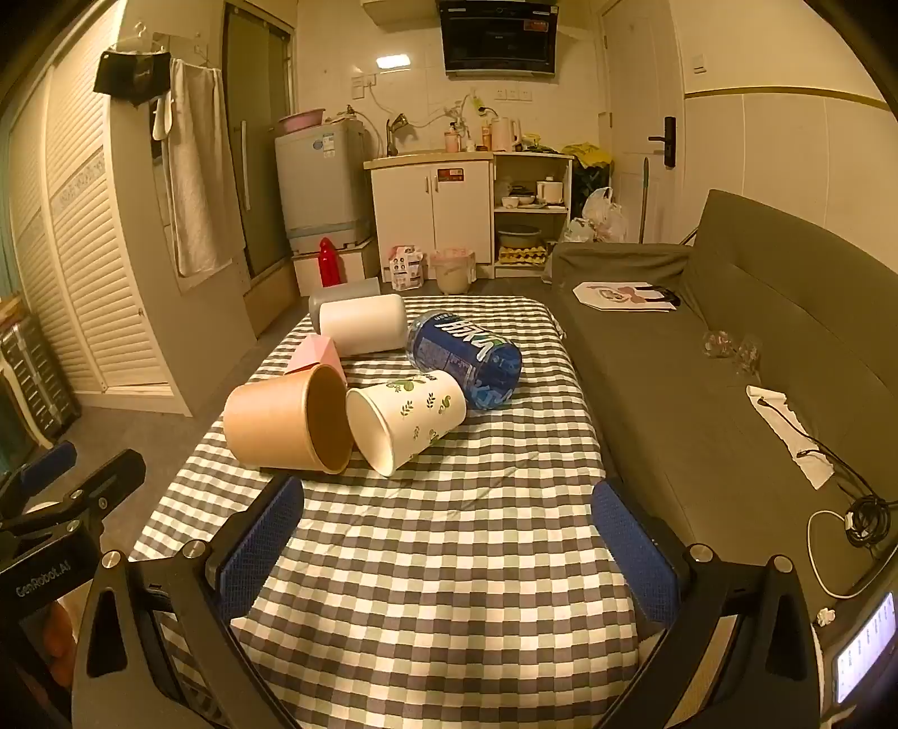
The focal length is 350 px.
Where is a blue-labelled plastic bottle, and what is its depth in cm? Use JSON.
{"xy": [481, 360], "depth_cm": 28.4}
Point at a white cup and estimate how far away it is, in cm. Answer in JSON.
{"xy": [397, 419], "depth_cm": 23.8}
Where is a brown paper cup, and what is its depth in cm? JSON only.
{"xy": [288, 421], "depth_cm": 21.9}
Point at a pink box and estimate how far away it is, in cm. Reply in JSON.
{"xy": [316, 347], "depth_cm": 33.0}
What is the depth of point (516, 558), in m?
0.20
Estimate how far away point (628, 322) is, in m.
0.88
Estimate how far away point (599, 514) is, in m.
0.10
